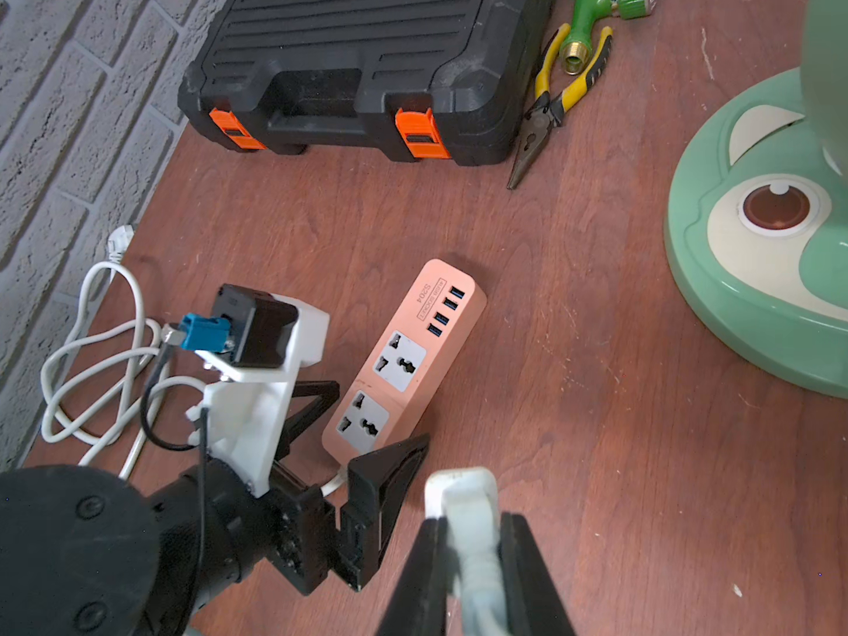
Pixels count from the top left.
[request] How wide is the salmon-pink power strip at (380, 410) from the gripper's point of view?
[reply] 6 centimetres.
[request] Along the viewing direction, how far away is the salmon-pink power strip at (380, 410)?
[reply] 29 centimetres.
